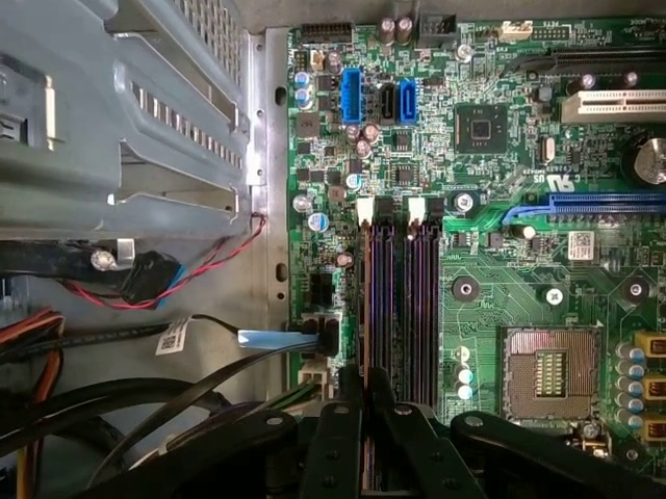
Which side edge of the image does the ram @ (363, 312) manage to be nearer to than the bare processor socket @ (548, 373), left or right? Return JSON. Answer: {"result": "left"}
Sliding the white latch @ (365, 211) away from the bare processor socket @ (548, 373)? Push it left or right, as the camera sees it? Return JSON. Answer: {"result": "left"}
